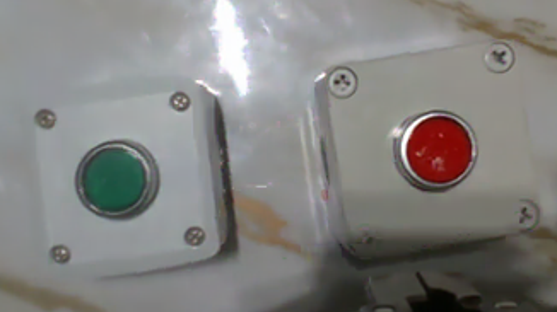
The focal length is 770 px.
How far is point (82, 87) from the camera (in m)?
0.360
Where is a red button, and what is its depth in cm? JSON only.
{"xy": [438, 145], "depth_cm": 27.1}
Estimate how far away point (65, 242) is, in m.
0.289
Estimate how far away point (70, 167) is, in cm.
28.7
